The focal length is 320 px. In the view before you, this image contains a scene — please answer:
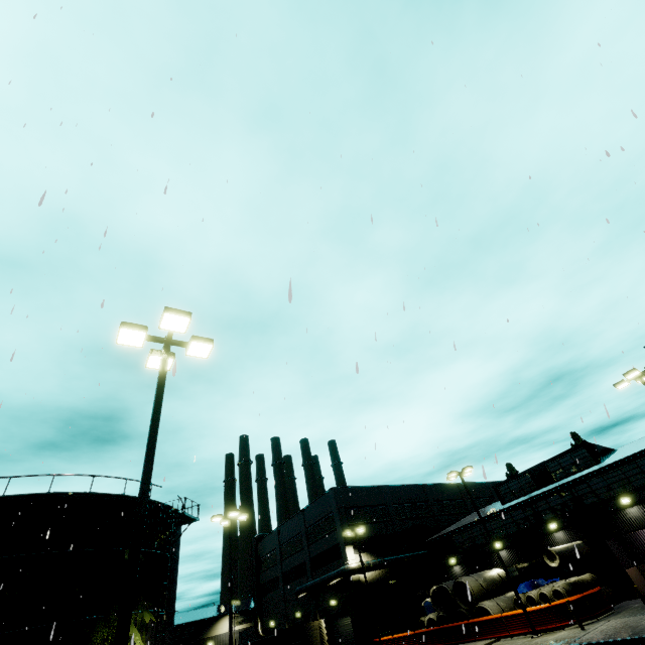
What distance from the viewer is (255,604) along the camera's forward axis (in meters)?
46.8

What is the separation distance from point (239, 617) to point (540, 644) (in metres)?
66.9

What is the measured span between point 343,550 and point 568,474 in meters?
24.2

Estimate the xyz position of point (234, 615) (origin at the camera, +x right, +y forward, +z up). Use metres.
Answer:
(-16.75, 61.25, -55.60)

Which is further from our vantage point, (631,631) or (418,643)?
(418,643)

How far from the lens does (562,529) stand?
27.5m

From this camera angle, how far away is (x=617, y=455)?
29.0 metres

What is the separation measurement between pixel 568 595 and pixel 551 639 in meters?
5.43

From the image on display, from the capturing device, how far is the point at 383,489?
43.2 meters

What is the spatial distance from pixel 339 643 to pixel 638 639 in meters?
30.8

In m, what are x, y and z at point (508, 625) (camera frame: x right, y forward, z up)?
(12.58, 21.81, -20.48)

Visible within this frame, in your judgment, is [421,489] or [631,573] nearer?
[631,573]

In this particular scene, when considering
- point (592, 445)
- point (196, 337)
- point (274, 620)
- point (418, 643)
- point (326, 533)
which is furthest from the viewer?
point (274, 620)

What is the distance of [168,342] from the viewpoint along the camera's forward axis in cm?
909

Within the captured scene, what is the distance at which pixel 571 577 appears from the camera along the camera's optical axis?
84.5ft

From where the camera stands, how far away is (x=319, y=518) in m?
40.6

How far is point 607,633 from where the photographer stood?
617 inches

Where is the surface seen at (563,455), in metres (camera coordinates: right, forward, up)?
(23.30, 31.12, -12.79)

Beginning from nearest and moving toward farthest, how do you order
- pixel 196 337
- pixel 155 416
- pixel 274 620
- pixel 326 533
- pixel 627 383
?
pixel 155 416 < pixel 196 337 < pixel 627 383 < pixel 326 533 < pixel 274 620

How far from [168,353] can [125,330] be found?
121cm

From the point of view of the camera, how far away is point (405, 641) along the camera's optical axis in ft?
91.2

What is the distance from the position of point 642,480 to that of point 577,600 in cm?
1049

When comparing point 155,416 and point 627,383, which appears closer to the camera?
point 155,416
